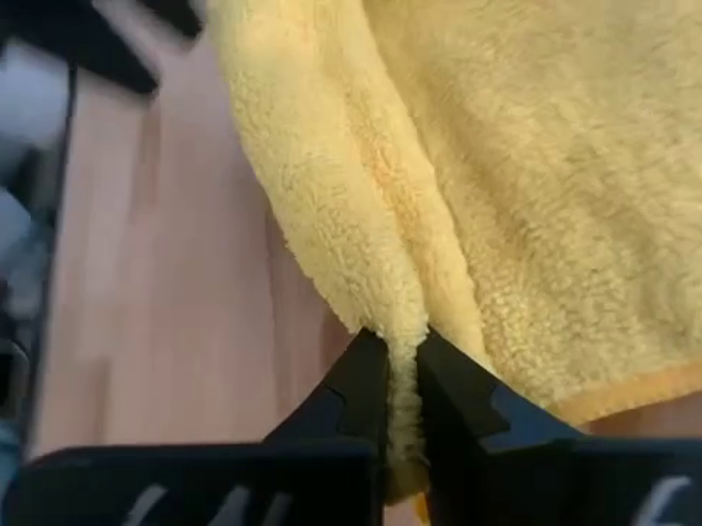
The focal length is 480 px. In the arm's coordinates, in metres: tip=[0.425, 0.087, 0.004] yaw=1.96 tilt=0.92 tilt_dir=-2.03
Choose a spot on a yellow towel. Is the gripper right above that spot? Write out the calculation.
Yellow towel: pixel (382, 316)
Going straight down, the gripper lands at: (423, 349)
Error right in the picture ~ 0.002 m
Error up in the picture ~ 0.006 m
Picture right, in the arm's axes = (cos(yaw), sin(yaw)) = (cos(1.96), sin(1.96)) = (-0.379, 0.925)
Picture up, in the arm's axes = (-sin(yaw), cos(yaw)) = (-0.925, -0.379)
Move = error right * picture right + error up * picture up = 0.002 * (-0.379, 0.925) + 0.006 * (-0.925, -0.379) = (-0.006, 0.000) m
Target = tip + move = (0.425, 0.087) + (-0.006, 0.000) = (0.419, 0.087) m
Distance to move = sqrt((-0.006)**2 + 0.000**2) = 0.006 m
Lined up (within 0.02 m)? 0.006 < 0.02, so yes
